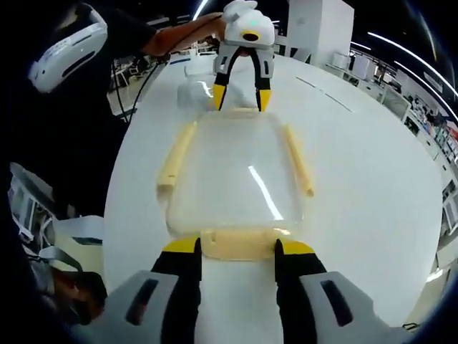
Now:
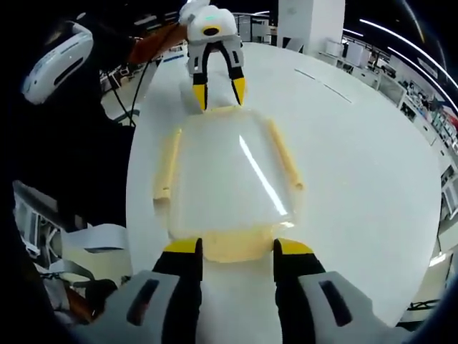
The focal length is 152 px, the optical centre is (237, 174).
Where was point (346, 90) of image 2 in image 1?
[348, 101]
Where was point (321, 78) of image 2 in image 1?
[324, 88]
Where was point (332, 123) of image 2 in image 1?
[330, 131]
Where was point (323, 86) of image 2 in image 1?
[325, 95]
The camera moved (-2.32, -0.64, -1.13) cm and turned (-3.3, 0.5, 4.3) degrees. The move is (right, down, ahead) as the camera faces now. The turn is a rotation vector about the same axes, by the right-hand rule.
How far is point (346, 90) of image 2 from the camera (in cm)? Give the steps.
Match in image 1: (348, 101)
Lens distortion: too large to triangulate
Estimated depth: about 39.3 cm
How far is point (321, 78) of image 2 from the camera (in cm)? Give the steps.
Match in image 1: (324, 88)
Lens distortion: too large to triangulate
Estimated depth: about 44.9 cm
